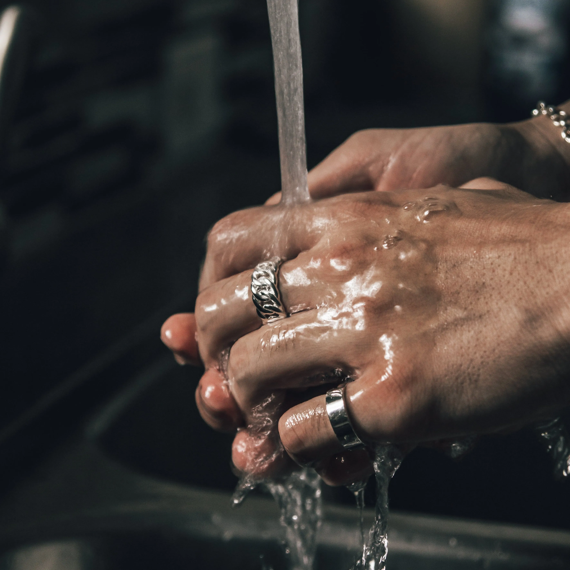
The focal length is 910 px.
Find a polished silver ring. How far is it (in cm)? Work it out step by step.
Location: (267, 291)
Edges: (264, 261), (271, 322)
Size in pixels = sqrt((271 - 264)**2 + (322 - 261)**2) = 61 px
Actual size ~ 2.0 cm
Depth = focal length * actual size / size in pixels = 910 * 2.0 / 61 = 29.8 cm
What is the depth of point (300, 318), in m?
0.288
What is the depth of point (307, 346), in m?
0.282
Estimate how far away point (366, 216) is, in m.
0.299
